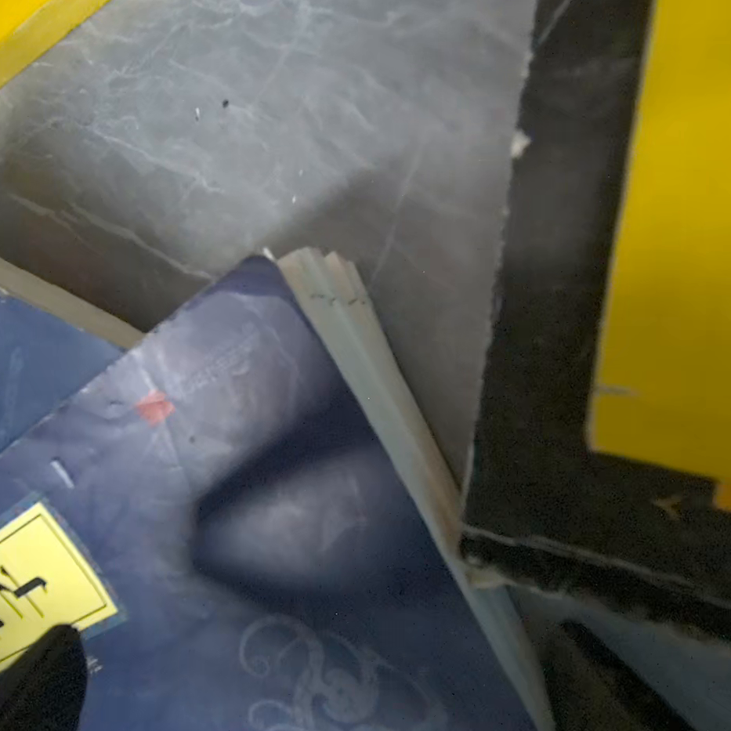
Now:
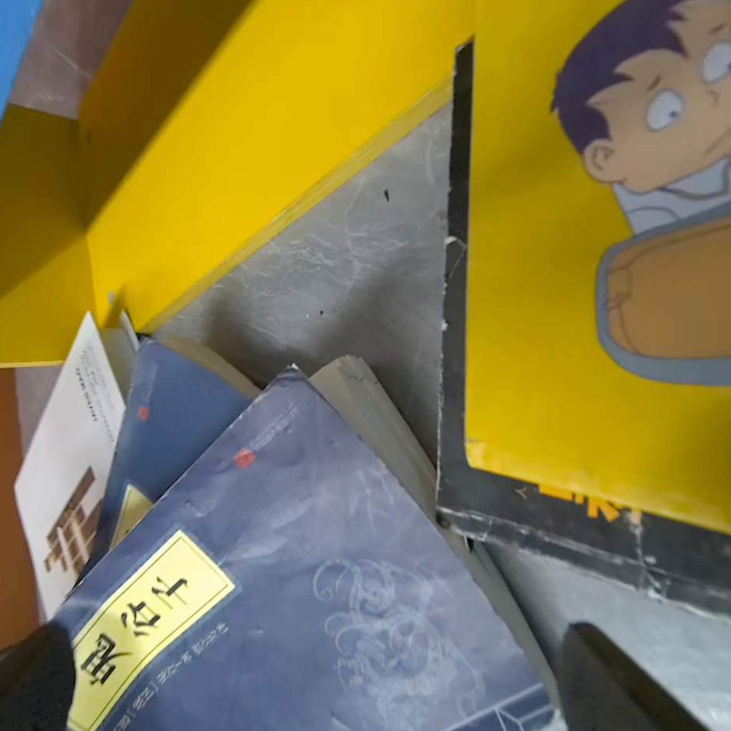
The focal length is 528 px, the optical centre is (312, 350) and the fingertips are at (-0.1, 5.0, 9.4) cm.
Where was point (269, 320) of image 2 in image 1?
[126, 122]
